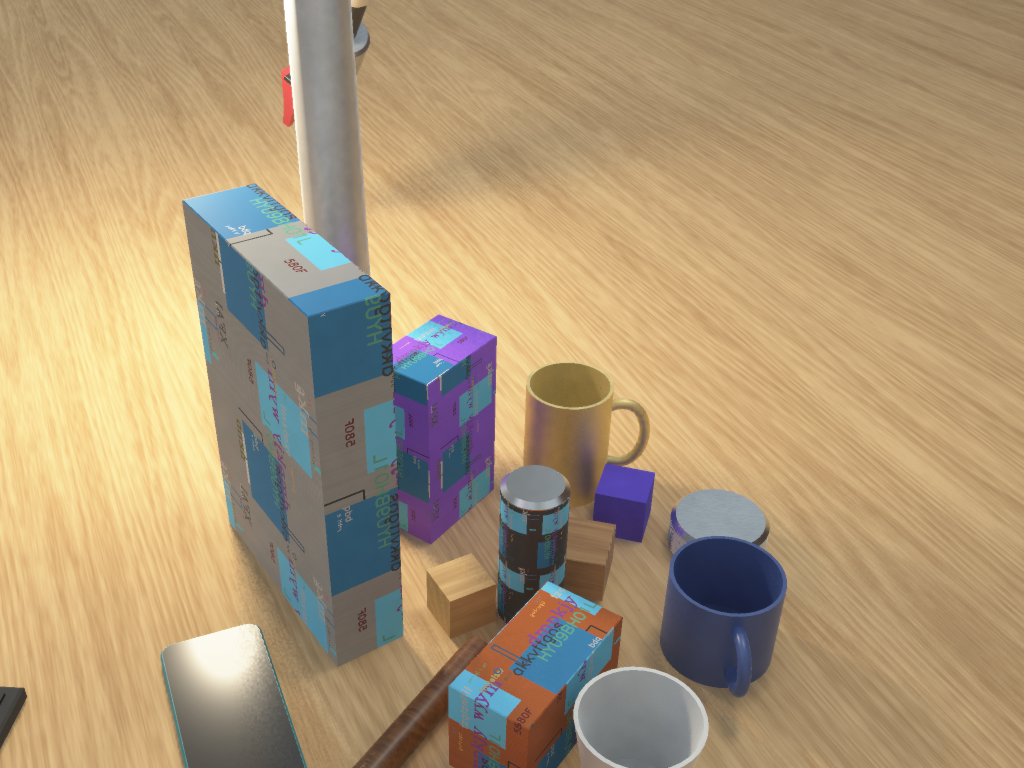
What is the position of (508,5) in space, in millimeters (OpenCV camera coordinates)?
(-8, -820, 2444)

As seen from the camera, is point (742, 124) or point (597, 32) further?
point (597, 32)

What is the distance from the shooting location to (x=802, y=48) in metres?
2.237

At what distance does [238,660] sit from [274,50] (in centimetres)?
155.2

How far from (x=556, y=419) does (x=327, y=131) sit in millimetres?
314

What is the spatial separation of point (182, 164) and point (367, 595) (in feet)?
3.380

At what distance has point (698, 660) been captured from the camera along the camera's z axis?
2.794 feet

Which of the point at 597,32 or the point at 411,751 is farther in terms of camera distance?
the point at 597,32

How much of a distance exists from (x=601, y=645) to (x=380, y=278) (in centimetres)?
71.8

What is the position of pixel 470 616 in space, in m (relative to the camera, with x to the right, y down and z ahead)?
(-0.033, 0.184, 0.893)

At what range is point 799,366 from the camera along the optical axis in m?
1.247

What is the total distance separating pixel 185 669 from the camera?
33.51 inches

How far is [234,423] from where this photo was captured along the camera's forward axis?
0.897m

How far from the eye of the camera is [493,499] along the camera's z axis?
3.416 feet

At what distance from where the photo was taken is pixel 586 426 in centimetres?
98.7

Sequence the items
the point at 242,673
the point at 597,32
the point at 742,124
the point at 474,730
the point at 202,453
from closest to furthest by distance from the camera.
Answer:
the point at 474,730 → the point at 242,673 → the point at 202,453 → the point at 742,124 → the point at 597,32

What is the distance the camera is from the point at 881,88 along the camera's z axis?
204.5 cm
